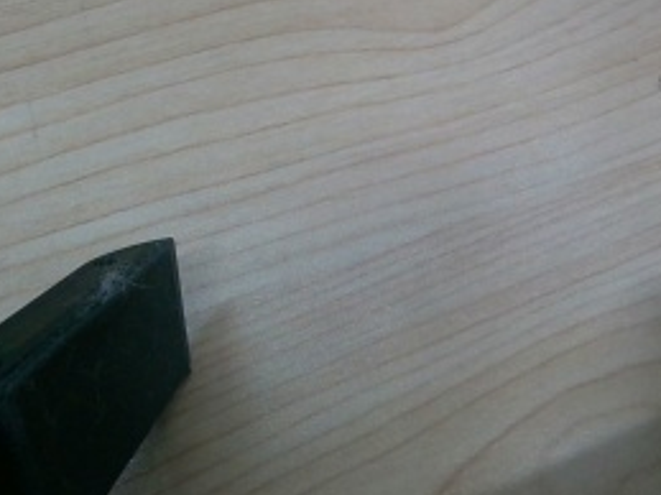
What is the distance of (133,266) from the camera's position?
7.9cm

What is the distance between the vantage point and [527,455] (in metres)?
0.088

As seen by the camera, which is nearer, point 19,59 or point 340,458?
point 340,458

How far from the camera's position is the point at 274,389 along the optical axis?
9.8 cm

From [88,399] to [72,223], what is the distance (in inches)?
2.29

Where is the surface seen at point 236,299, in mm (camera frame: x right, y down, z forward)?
(-17, 10, 106)

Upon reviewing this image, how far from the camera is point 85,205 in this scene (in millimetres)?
118

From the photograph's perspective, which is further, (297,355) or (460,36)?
(460,36)

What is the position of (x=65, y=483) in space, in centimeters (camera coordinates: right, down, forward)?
(-2.9, 2.6, 6.5)

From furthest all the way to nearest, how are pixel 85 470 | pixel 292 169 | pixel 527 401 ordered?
pixel 292 169
pixel 527 401
pixel 85 470

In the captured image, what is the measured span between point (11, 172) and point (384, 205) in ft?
0.256

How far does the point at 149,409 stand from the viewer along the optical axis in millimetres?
81

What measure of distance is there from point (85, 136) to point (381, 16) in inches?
2.81

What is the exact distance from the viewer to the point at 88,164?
12.2cm

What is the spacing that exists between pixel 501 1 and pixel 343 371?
0.095 metres

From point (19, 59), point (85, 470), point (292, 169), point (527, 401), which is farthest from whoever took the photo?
point (19, 59)

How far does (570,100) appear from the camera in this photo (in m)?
0.115

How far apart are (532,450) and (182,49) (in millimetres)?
113

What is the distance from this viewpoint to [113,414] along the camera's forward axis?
0.073 metres

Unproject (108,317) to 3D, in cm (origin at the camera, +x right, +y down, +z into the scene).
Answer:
(-2.7, 0.9, 7.2)

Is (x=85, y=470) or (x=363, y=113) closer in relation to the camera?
(x=85, y=470)

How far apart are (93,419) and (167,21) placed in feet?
0.331

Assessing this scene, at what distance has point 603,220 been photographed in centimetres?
10.3
